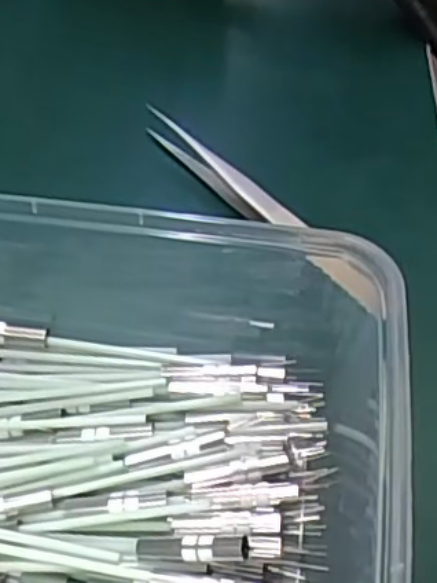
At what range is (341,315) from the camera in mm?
242

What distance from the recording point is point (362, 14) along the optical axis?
0.393 m

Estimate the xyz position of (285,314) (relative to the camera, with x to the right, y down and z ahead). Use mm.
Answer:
(21, 7, 245)

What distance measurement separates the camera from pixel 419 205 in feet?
1.093

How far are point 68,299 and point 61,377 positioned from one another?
32 mm

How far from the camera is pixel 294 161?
341mm

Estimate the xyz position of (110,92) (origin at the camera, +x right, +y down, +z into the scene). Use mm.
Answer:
(-48, -87, 354)

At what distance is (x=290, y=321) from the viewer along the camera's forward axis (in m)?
0.243

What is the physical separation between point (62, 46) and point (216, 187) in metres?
0.125

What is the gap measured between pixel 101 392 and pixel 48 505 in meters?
0.037

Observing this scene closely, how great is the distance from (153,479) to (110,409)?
0.027 m

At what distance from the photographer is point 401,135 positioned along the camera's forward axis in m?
0.343

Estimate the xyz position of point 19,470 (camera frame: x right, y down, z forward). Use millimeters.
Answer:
(-55, 50, 212)

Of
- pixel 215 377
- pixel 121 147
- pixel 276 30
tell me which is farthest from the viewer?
pixel 276 30

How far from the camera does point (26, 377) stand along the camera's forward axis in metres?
0.231

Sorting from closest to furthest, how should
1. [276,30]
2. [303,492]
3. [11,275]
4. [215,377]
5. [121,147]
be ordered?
[303,492] < [215,377] < [11,275] < [121,147] < [276,30]

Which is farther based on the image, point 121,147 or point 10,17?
point 10,17

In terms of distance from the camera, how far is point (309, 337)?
0.238 m

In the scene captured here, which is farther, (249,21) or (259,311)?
(249,21)

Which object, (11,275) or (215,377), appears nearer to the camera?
(215,377)

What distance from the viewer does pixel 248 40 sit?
387 mm

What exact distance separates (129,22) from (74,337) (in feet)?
0.685

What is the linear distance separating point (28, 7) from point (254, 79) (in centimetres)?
12.2
